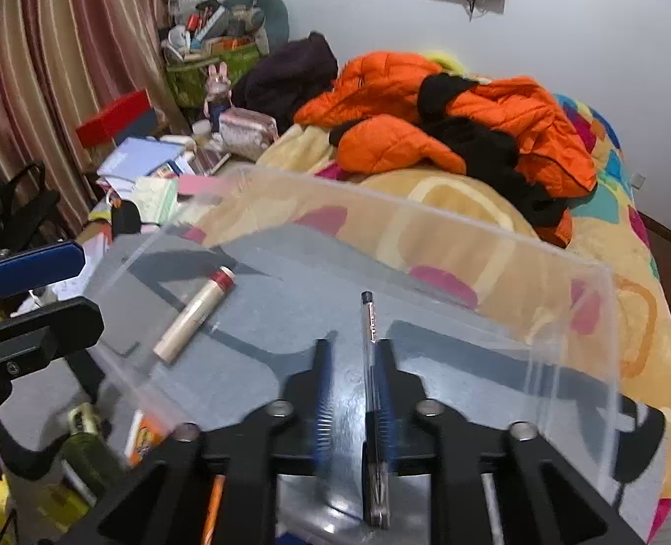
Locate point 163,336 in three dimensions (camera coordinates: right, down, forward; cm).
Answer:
(-13.0, 4.7, 20.0)

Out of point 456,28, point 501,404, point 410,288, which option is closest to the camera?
point 501,404

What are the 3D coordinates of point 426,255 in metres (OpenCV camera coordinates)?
(0.055, -0.010, 0.178)

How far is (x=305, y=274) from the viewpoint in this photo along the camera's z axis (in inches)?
8.96

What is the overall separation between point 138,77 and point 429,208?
6.257ft

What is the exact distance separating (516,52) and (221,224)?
1.63 meters

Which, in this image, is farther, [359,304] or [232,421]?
[359,304]

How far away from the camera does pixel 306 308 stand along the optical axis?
208 mm

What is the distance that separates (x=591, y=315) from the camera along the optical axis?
0.12m

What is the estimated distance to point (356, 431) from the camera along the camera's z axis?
0.497 ft

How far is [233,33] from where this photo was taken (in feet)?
4.09

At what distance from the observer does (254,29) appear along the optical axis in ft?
4.16

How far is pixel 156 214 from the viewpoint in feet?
2.05

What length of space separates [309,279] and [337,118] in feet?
1.70

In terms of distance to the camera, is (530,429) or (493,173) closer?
(530,429)

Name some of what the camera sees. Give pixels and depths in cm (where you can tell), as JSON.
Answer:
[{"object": "clear plastic box", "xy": [453, 238]}, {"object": "clear black-tipped pen", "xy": [372, 367]}, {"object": "red cap", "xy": [222, 278], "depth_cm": 21.6}]

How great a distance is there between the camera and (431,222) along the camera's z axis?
16.2 cm

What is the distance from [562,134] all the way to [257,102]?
832 millimetres
